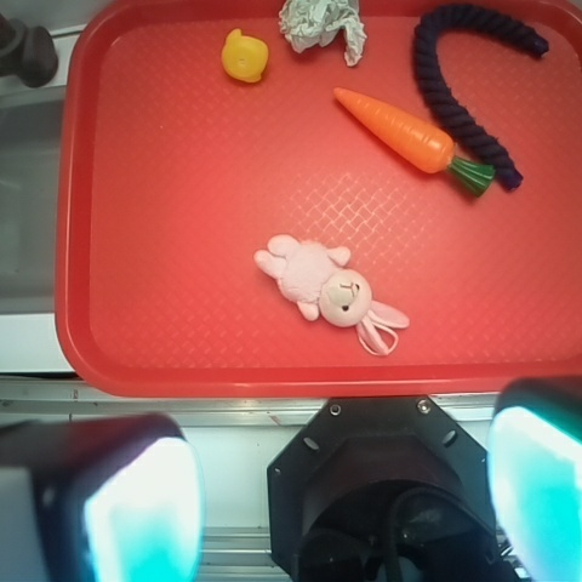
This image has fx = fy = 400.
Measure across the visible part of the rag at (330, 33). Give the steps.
Actual span ~ 6.2 cm
Endpoints: (281, 33), (365, 33)
Span in the image = 365 - 281 = 84 px
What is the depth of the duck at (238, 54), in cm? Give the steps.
Actual span ~ 3.3 cm
Endpoints: (222, 48), (266, 65)
Span in the image = sqrt((266 - 222)**2 + (65 - 48)**2) = 47 px
Depth = focal length * actual span / span in the image = 400 * 3.3 / 47 = 28.1 cm
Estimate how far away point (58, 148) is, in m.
0.289
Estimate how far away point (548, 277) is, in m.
0.286
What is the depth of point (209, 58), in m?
0.293
